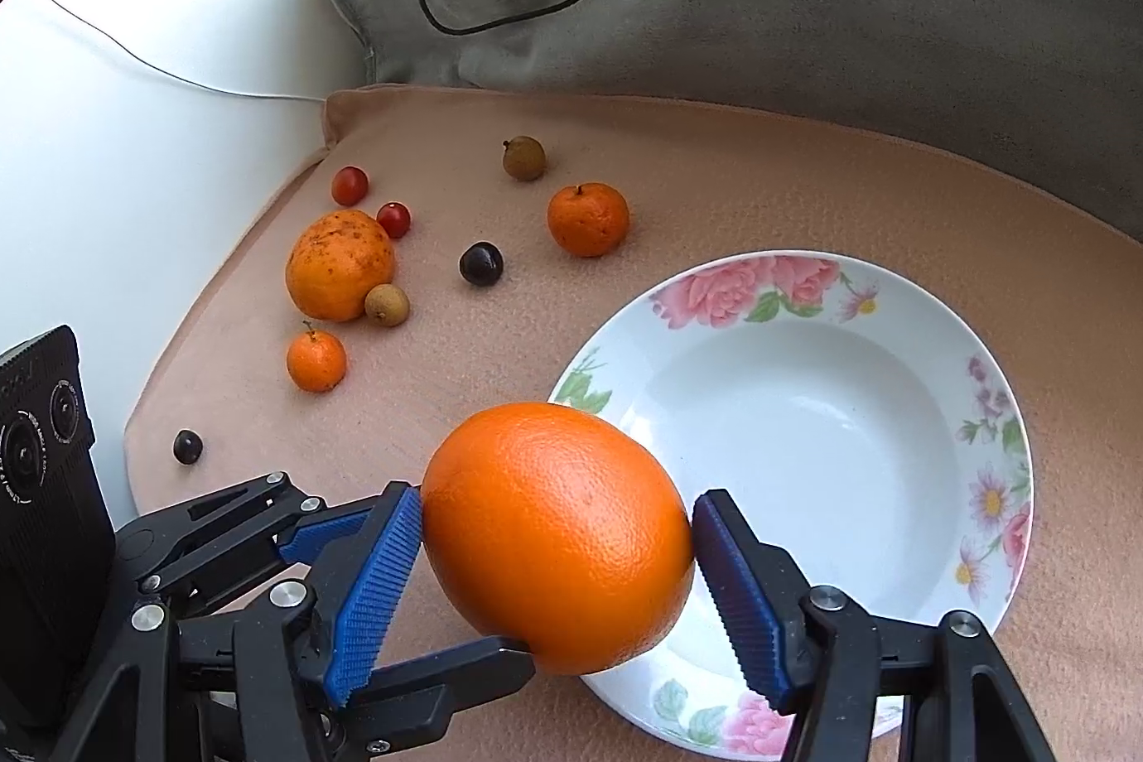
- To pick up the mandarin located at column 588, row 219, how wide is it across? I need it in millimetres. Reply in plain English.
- The width of the mandarin located at column 588, row 219 is 42 mm.
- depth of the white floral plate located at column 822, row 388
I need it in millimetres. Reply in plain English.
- The distance from the camera to the white floral plate located at column 822, row 388 is 176 mm.
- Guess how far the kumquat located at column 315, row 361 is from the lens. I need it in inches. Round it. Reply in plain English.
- Measured from the camera, the kumquat located at column 315, row 361 is 11 in away.
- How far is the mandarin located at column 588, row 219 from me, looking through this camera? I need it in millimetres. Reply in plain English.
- The distance from the camera to the mandarin located at column 588, row 219 is 237 mm.
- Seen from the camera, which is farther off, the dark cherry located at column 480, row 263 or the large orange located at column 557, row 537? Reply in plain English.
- Measured from the camera, the farther of the dark cherry located at column 480, row 263 and the large orange located at column 557, row 537 is the dark cherry.
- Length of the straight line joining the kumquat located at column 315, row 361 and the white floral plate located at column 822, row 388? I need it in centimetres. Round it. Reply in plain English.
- The Euclidean distance from the kumquat located at column 315, row 361 to the white floral plate located at column 822, row 388 measures 26 cm.
